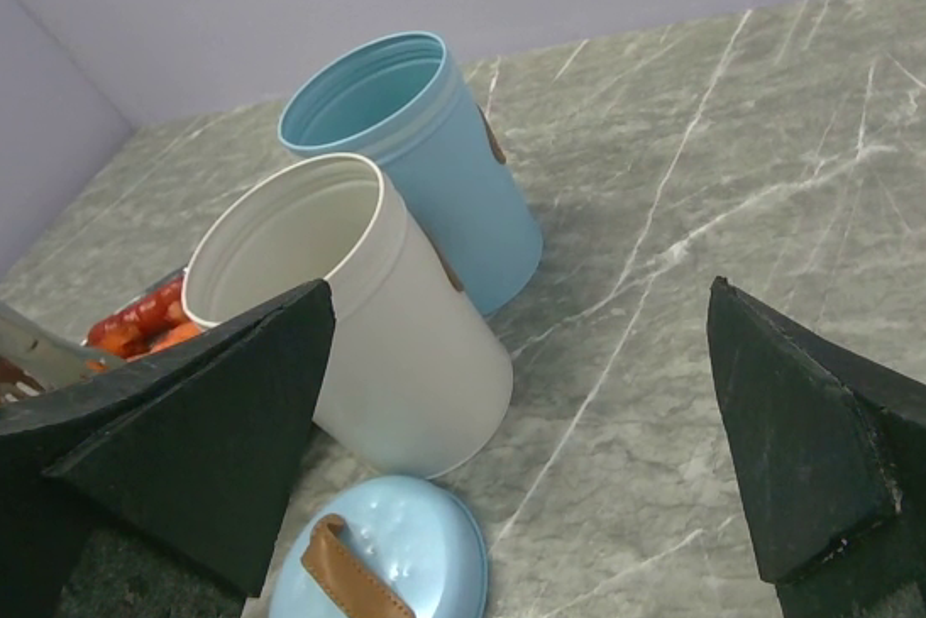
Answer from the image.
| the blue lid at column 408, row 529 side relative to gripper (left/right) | left |
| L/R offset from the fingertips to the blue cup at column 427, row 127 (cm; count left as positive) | 5.6 |
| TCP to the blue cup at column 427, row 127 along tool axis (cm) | 18.4 |
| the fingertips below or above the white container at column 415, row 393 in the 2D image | above |
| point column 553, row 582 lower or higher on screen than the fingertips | lower |
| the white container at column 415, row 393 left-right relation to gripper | left |
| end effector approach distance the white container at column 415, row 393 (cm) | 6.0 |
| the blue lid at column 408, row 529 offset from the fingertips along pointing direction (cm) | 0.7 |
